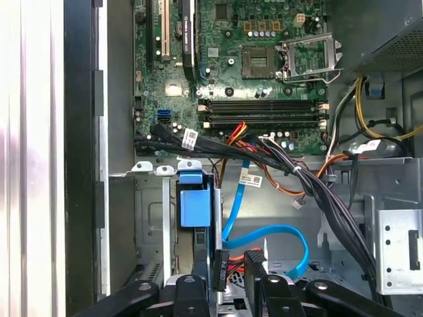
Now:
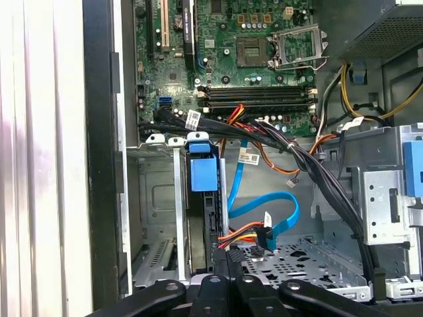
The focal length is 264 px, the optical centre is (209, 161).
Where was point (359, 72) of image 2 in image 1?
[376, 85]
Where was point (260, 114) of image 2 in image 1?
[266, 130]
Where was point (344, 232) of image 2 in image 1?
[353, 263]
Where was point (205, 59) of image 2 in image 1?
[207, 70]
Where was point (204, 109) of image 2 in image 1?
[205, 124]
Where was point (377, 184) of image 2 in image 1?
[394, 225]
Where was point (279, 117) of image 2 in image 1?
[287, 133]
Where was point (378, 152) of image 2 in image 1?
[396, 184]
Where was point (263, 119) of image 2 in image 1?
[268, 137]
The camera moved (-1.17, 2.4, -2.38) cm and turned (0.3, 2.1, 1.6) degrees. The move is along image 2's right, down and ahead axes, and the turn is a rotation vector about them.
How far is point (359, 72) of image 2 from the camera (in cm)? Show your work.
In image 1: (376, 85)
Lens distortion: small
Without the rotation = (376, 85) rotated by (-0.3, -2.1, -1.6) degrees = (360, 84)
Disparity in y = 84 − 72 = 12 px
Pixels from centre = 84 − 161 = -77 px
Depth = (focal length × move down − pixels from centre × move ahead) ÷ disparity = (264 × 2.4 − (-77) × (-2.38)) ÷ 12 = (633.6 − 183.26) ÷ 12 = 450.34 ÷ 12 = 37.5 cm
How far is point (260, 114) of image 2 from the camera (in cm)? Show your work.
In image 1: (266, 130)
Lens distortion: small
Without the rotation = (266, 130) rotated by (-0.3, -2.1, -1.6) degrees = (255, 130)
Disparity in y = 130 − 114 = 16 px
Pixels from centre = 130 − 161 = -31 px
Depth = (focal length × move down − pixels from centre × move ahead) ÷ disparity = (264 × 2.4 − (-31) × (-2.38)) ÷ 16 = (633.6 − 73.78) ÷ 16 = 559.82 ÷ 16 = 35.0 cm
